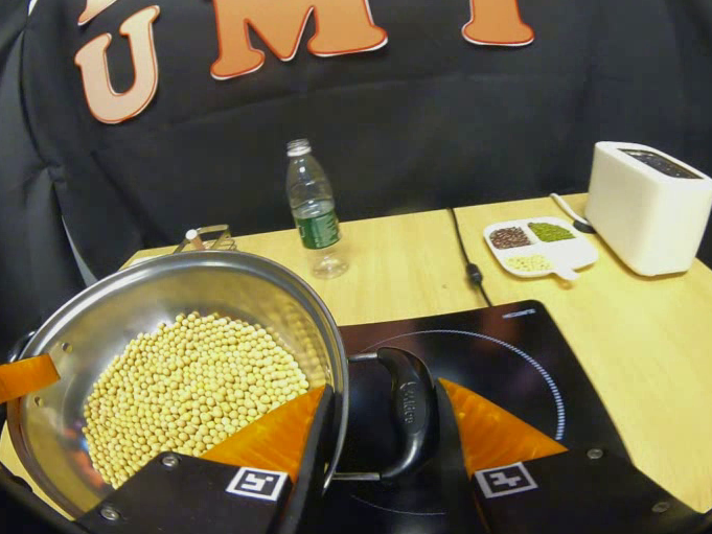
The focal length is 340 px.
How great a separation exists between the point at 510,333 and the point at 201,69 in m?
0.766

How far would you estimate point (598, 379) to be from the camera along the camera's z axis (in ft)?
0.864

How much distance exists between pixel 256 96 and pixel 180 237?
45.0 centimetres

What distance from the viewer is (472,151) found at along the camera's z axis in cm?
65.7

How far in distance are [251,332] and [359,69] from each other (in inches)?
23.62

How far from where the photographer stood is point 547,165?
0.661 meters

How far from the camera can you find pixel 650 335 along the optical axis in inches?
10.91

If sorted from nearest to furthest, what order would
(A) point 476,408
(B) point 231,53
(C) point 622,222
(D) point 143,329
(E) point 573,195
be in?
(A) point 476,408 < (D) point 143,329 < (C) point 622,222 < (B) point 231,53 < (E) point 573,195

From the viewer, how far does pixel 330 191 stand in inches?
19.03

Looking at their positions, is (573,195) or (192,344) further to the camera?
(573,195)

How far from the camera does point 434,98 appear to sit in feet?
1.933

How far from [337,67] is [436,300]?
0.536 m

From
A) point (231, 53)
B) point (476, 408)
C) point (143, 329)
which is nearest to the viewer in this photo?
point (476, 408)

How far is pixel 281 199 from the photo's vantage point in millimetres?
740

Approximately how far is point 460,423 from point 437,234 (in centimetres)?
52.1

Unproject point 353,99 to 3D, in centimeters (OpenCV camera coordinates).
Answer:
(-0.9, -38.3, 59.9)

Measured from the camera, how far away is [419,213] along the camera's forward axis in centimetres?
68.3

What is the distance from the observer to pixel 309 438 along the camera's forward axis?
0.096m

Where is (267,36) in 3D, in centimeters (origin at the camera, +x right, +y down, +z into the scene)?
(-19.2, -52.0, 50.2)

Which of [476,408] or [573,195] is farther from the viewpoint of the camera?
[573,195]

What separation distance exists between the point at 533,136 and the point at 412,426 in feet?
2.462

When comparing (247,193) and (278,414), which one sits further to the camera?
(247,193)

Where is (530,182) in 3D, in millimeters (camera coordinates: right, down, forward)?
(415, -223, 692)
